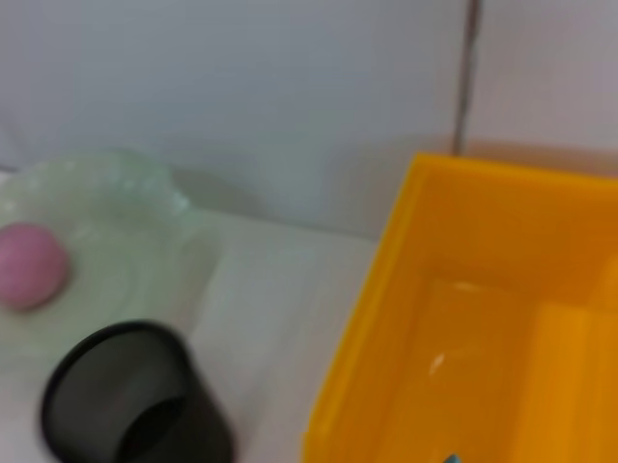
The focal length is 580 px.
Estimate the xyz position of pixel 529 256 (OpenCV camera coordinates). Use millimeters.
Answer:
(143, 16, 393)

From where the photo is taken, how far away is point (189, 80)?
410 mm

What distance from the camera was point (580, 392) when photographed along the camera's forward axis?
0.371 m

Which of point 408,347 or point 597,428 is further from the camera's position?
point 408,347

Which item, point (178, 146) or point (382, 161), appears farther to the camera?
point (178, 146)

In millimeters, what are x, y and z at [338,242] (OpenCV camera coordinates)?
(19, 8, 478)

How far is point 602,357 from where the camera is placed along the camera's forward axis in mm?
371

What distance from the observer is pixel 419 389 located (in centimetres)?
38.9

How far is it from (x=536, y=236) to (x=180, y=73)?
0.263m

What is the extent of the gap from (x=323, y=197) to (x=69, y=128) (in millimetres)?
229

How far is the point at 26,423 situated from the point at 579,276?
394mm

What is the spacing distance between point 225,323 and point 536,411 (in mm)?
224

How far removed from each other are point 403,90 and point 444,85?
0.026 metres

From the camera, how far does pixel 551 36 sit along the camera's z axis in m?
0.307

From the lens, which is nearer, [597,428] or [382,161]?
[597,428]

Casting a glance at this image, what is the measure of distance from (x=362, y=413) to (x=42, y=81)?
0.356 metres

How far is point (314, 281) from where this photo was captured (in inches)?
18.00

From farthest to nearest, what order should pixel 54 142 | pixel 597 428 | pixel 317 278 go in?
pixel 54 142 → pixel 317 278 → pixel 597 428

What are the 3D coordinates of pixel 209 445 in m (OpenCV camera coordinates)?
(-0.059, 0.119, 0.329)

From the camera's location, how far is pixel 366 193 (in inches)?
17.32

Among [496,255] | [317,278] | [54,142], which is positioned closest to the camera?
[496,255]

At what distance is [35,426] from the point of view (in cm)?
41.4

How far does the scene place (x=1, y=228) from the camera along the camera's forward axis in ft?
1.520
